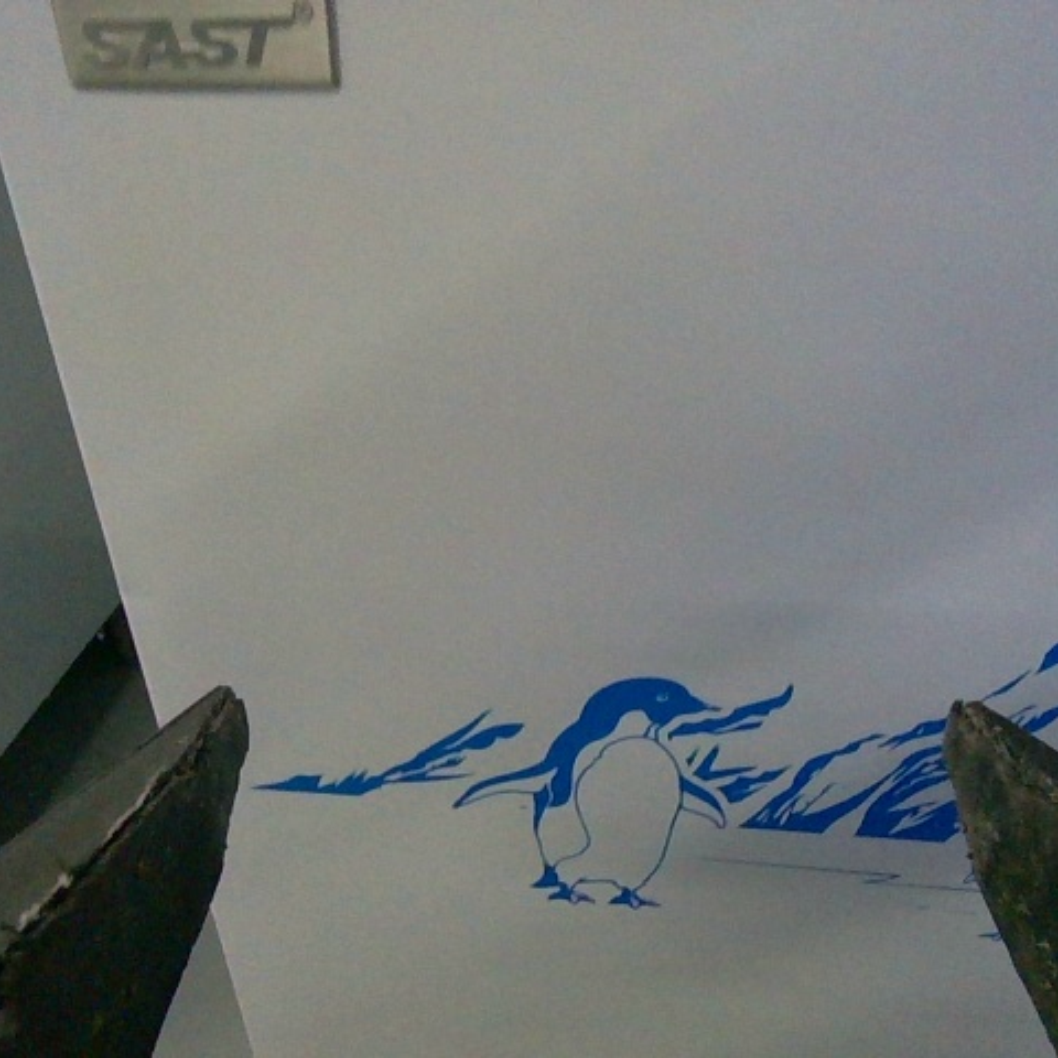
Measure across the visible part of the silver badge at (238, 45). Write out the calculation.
Physical span ≈ 6.9 cm
Edge pixels: (62, 45), (336, 45)
Span in pixels = 336 − 62 = 274 px
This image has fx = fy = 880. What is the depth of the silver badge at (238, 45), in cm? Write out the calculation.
Depth = focal length × physical span / span in pixels = 880 × 6.9 / 274 = 22.2 cm
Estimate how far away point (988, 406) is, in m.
0.25
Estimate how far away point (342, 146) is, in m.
0.22
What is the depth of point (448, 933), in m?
0.39
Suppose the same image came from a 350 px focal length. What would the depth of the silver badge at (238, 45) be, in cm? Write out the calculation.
Depth = focal length × physical span / span in pixels = 350 × 6.9 / 274 = 8.8 cm
